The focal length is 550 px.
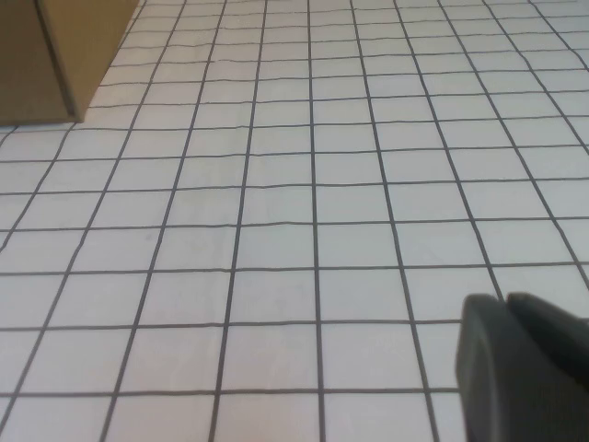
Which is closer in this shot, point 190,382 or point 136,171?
point 190,382

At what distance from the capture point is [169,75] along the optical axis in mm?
517

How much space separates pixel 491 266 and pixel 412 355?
0.079m

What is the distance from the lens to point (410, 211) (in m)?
0.351

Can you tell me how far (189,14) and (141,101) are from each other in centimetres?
19.7

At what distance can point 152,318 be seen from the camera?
0.298m

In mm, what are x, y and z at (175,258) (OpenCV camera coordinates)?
(-67, 19, 332)

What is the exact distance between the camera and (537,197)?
354mm

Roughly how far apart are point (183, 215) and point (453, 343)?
0.185 metres

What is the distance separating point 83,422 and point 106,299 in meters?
0.074

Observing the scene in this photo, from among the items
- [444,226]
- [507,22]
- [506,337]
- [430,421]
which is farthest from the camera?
[507,22]

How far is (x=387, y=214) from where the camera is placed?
0.351 metres

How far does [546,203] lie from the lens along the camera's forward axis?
35.0 centimetres

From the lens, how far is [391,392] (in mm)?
256

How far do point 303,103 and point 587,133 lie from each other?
0.214m

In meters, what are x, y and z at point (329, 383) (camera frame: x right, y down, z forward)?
(0.020, 0.073, 0.262)

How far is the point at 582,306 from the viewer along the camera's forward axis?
28.8cm

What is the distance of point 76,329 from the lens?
0.296 meters

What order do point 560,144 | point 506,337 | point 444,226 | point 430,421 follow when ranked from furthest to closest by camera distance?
point 560,144 > point 444,226 > point 430,421 > point 506,337

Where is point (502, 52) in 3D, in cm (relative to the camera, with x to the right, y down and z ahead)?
(19.6, -16.0, 51.2)

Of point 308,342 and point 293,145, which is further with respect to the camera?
point 293,145

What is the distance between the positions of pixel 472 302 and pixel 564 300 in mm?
212

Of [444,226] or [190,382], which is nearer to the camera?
[190,382]
